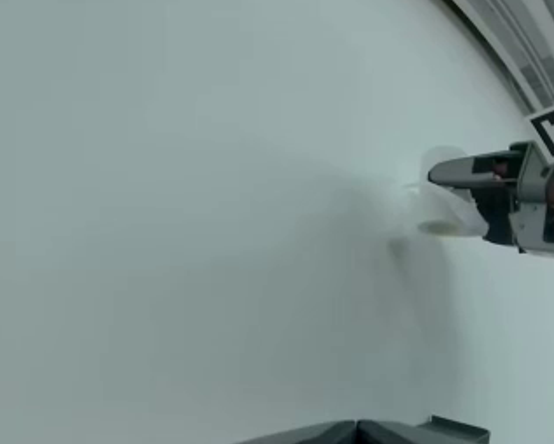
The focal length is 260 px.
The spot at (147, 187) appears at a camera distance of 21.7 cm.
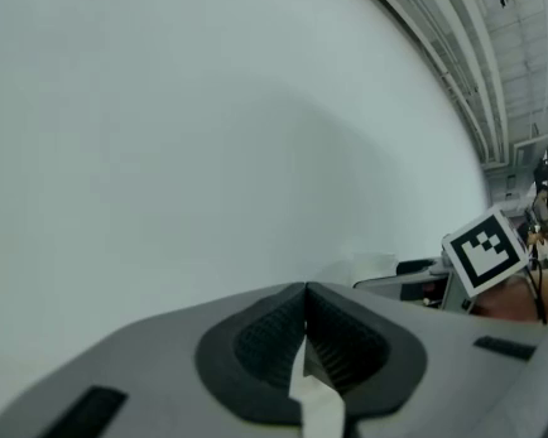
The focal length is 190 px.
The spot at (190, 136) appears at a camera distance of 18.8 cm.
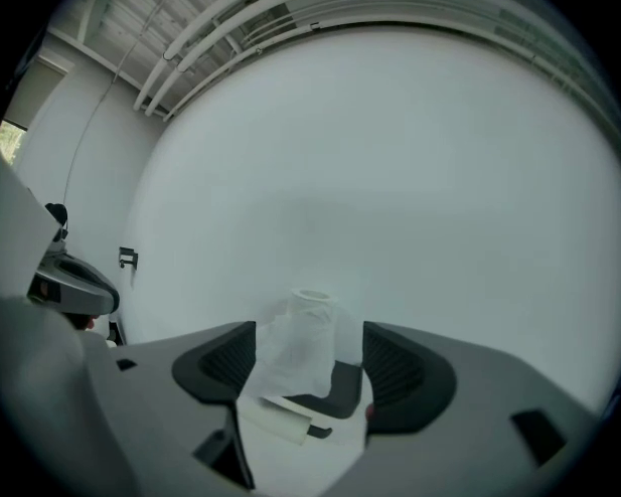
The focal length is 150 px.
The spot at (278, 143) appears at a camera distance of 30.2 cm.
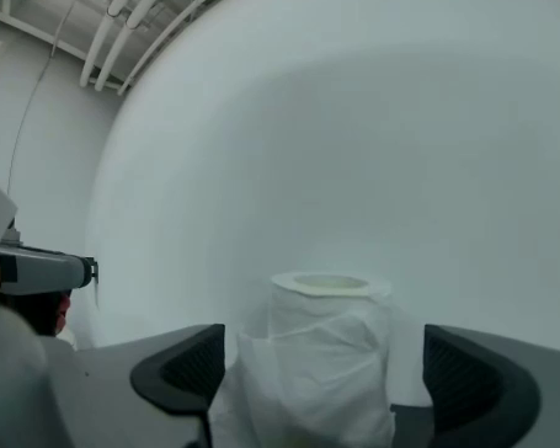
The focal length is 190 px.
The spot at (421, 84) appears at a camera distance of 10.9 cm.
